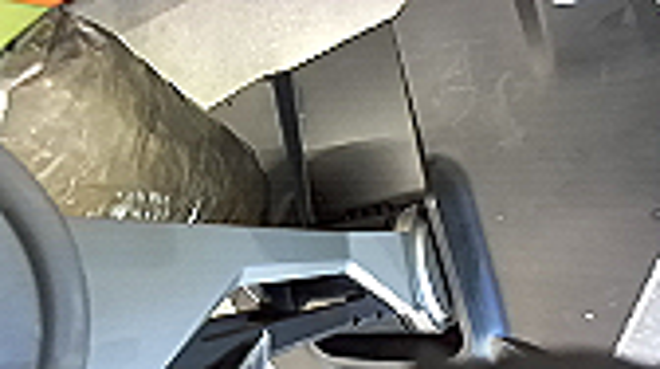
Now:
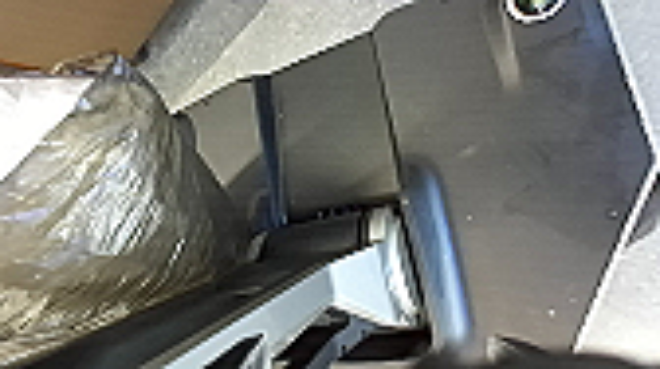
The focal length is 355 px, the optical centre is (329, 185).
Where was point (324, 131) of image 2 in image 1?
[346, 128]
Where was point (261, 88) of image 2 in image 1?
[280, 86]
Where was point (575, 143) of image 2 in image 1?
[617, 136]
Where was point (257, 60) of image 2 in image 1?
[276, 52]
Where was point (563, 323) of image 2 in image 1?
[604, 326]
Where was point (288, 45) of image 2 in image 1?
[307, 34]
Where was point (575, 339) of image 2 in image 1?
[616, 344]
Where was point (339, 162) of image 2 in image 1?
[363, 160]
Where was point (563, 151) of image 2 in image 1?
[603, 145]
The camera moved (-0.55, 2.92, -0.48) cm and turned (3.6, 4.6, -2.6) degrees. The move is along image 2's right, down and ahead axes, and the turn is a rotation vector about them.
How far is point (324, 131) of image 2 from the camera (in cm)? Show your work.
In image 1: (346, 128)
Lens distortion: small
Corrected for the turn = (346, 128) rotated by (-3.6, -4.6, 2.6) degrees = (320, 151)
Shift in y = 151 − 131 = 20 px
Pixels from centre = 151 − 185 = -34 px
Depth = (focal length × move down − pixels from centre × move ahead) / shift = (355 × 2.92 − (-34) × (-0.48)) / 20 = (1036.6 − 16.32) / 20 = 1020.28 / 20 = 51.0 cm
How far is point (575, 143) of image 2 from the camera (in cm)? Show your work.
In image 1: (617, 136)
Lens distortion: small
Corrected for the turn = (617, 136) rotated by (-3.6, -4.6, 2.6) degrees = (572, 172)
Shift in y = 172 − 143 = 29 px
Pixels from centre = 172 − 185 = -13 px
Depth = (focal length × move down − pixels from centre × move ahead) / shift = (355 × 2.92 − (-13) × (-0.48)) / 29 = (1036.6 − 6.24) / 29 = 1030.36 / 29 = 35.5 cm
